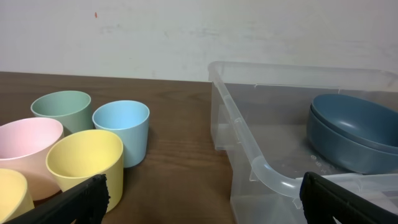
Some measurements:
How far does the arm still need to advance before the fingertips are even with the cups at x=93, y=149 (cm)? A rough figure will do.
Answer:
14cm
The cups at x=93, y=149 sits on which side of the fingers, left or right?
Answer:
left
